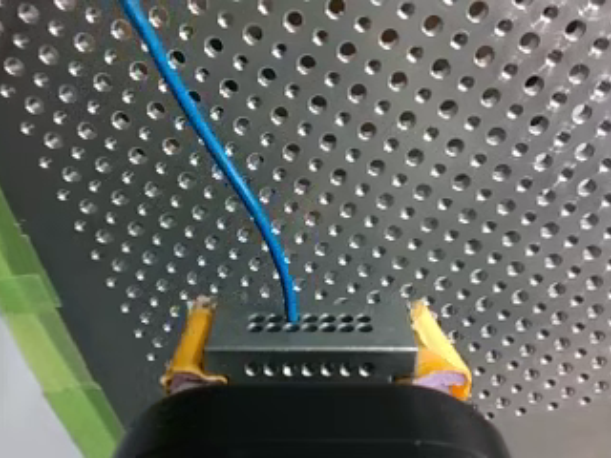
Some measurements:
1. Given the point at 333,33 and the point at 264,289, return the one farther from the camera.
The point at 264,289.
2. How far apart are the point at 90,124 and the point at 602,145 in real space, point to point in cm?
Approximately 26.0 cm.
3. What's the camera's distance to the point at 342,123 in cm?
Approximately 29.3 cm.
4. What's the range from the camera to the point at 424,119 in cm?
Approximately 28.8 cm.
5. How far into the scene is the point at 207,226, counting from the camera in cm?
Approximately 32.4 cm.
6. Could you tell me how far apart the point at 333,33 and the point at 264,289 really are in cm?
Approximately 15.1 cm.
